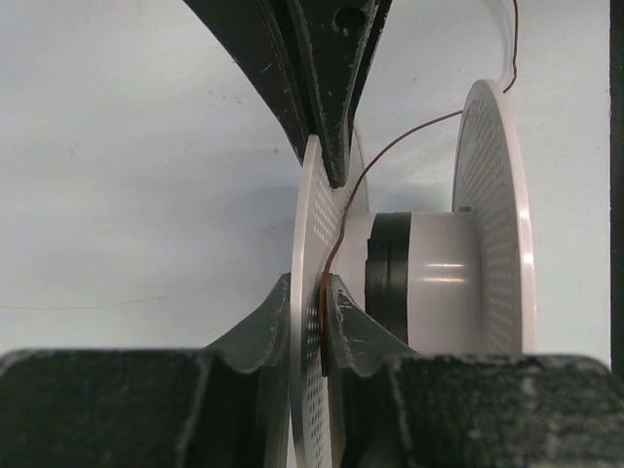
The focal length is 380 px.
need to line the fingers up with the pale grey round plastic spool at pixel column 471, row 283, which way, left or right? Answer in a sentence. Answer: From the hand's current position, the pale grey round plastic spool at pixel column 471, row 283 is to the right.
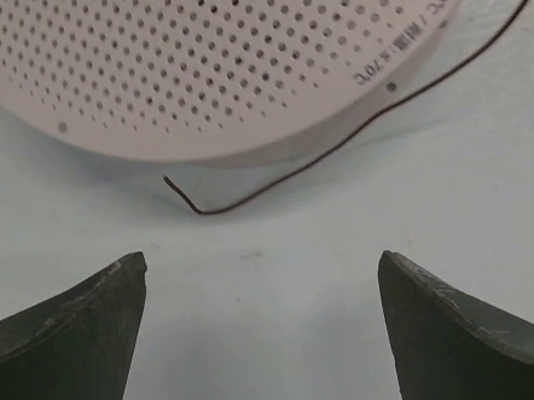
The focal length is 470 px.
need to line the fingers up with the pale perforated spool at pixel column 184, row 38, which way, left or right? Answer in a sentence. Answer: From the hand's current position, the pale perforated spool at pixel column 184, row 38 is to the left.
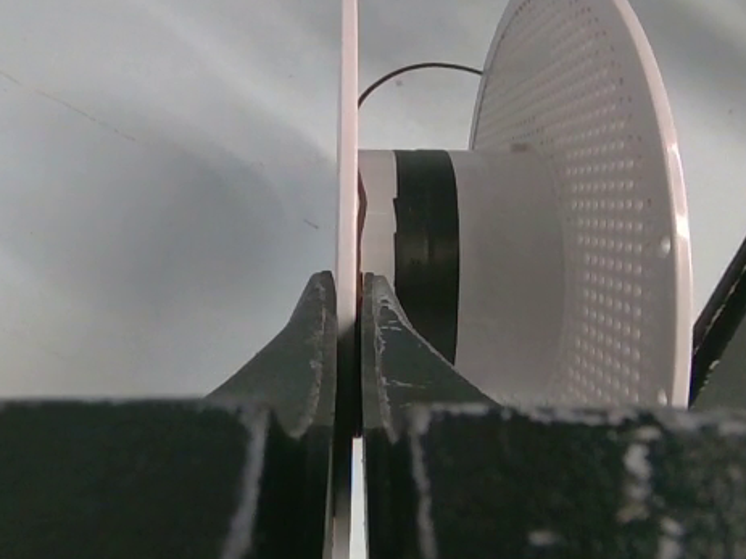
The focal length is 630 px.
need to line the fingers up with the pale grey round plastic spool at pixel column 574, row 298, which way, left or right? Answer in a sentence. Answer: From the hand's current position, the pale grey round plastic spool at pixel column 574, row 298 is to the right.
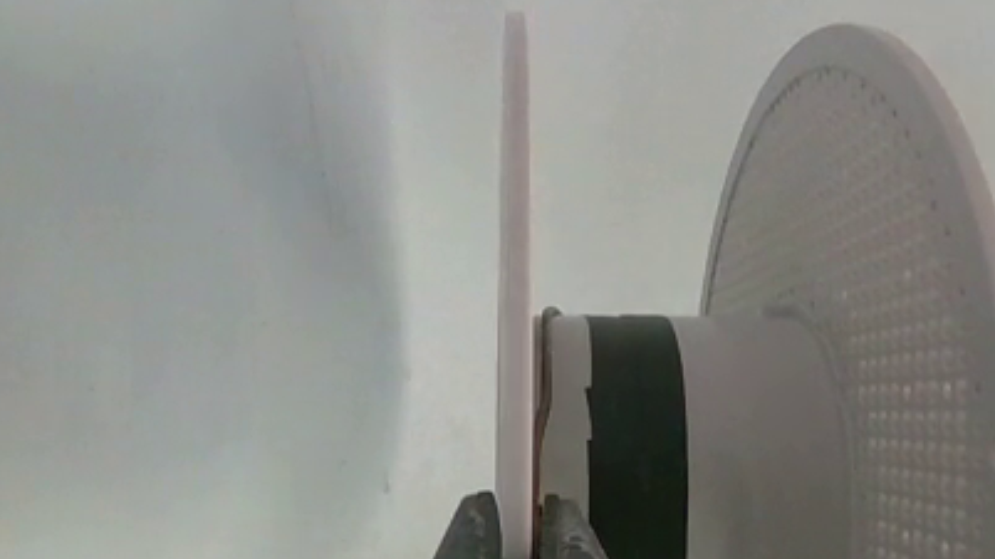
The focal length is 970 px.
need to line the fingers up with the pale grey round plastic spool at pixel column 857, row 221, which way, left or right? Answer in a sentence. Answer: From the hand's current position, the pale grey round plastic spool at pixel column 857, row 221 is to the right.
